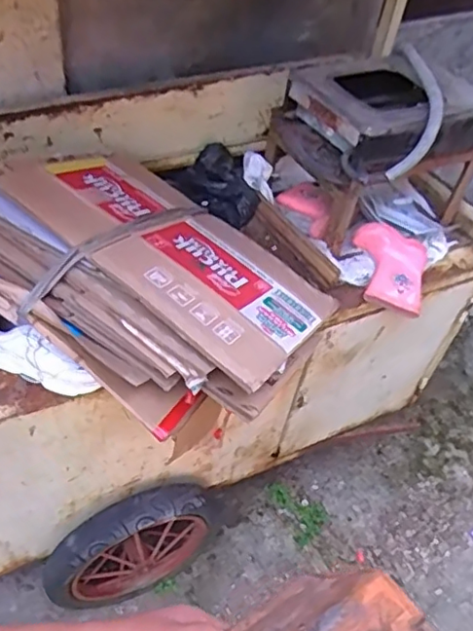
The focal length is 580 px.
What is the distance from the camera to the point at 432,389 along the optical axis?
2283 millimetres

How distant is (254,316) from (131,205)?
336 mm

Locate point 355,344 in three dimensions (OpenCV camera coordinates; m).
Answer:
(0.276, 0.079, 1.410)

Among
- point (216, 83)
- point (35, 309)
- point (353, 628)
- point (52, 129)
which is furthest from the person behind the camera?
point (216, 83)

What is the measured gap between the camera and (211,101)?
60.80 inches

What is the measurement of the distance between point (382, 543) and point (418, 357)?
0.610 meters

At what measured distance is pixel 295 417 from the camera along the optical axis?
151.6cm

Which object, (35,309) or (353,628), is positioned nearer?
(353,628)

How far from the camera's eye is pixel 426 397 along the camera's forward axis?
2.262 m

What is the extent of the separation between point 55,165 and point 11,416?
48.7cm

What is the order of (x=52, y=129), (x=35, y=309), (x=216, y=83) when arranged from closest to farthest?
(x=35, y=309), (x=52, y=129), (x=216, y=83)

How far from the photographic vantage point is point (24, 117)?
4.289ft

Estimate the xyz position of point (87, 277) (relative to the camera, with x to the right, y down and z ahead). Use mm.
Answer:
(-247, -56, 949)

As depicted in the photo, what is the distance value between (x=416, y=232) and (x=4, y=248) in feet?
3.149

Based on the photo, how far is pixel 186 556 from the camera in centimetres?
154.8

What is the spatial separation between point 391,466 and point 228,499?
61.0 cm

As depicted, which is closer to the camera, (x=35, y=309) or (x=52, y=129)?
(x=35, y=309)

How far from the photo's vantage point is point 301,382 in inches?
55.68

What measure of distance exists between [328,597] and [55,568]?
86.9cm

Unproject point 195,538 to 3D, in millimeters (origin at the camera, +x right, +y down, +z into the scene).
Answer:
(-116, 623, 1535)

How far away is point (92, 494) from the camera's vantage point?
1.256m

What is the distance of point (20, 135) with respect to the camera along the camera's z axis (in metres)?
1.314
